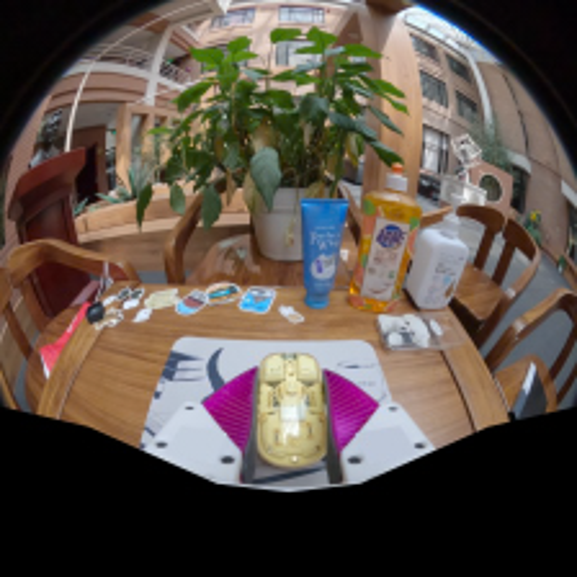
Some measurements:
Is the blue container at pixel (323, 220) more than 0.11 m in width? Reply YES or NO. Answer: NO
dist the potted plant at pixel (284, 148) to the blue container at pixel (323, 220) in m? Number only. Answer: 0.543
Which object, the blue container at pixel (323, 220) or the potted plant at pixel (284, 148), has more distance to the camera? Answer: potted plant
